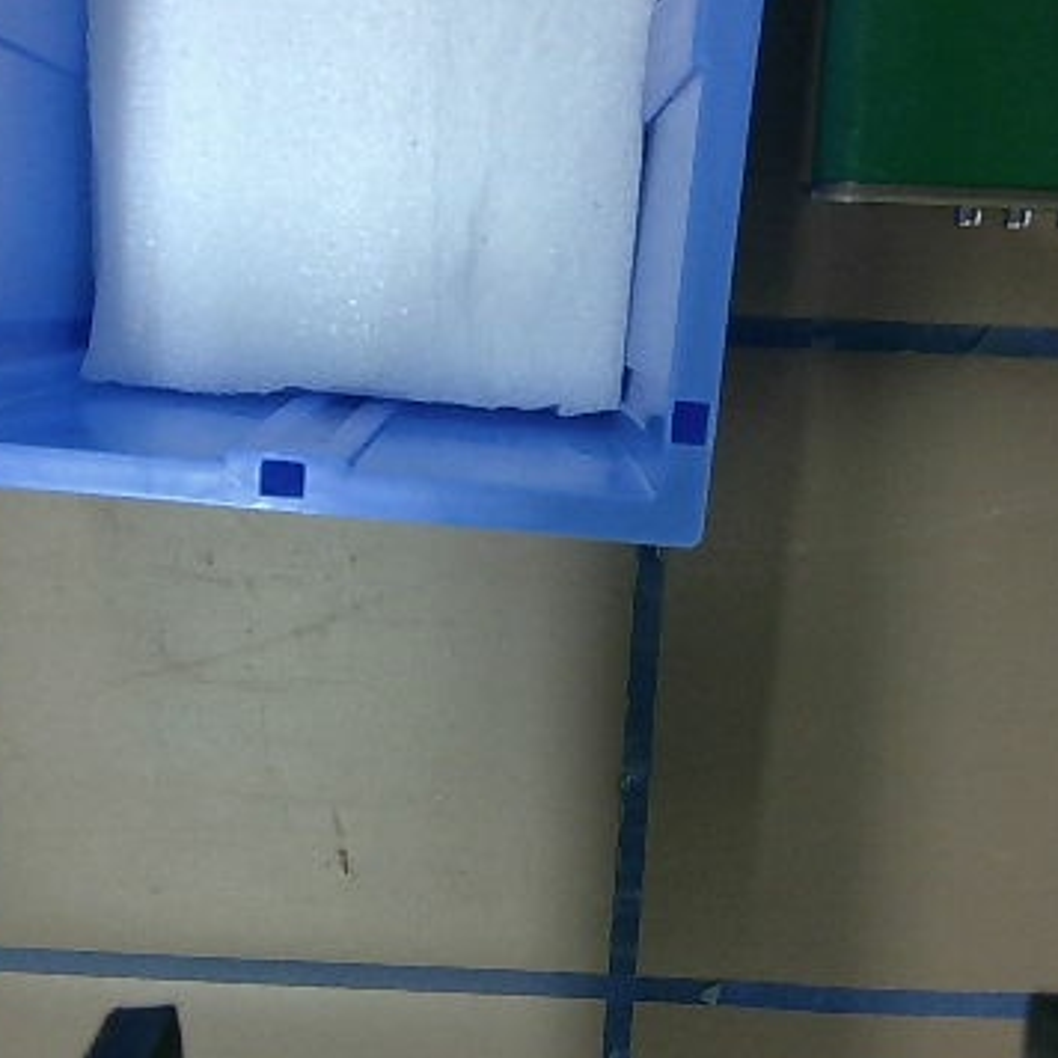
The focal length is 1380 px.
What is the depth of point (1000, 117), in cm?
37.0
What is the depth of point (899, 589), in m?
0.469
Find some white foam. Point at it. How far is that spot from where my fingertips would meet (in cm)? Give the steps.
Where the fingertips would meet: at (593, 1037), depth: about 16.0 cm
White foam: at (370, 34), depth: about 40.5 cm
Forward = object depth - fingertip depth = 40.5 - 16.0 = 24.5 cm
Right of the fingertips: about -4.7 cm
Down from the fingertips: about -20.7 cm
Distance = sqrt(forward^2 + right^2 + down^2) = sqrt(24.5^2 + (-4.7)^2 + (-20.7)^2) = 32.4 cm
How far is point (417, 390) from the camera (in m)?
0.423
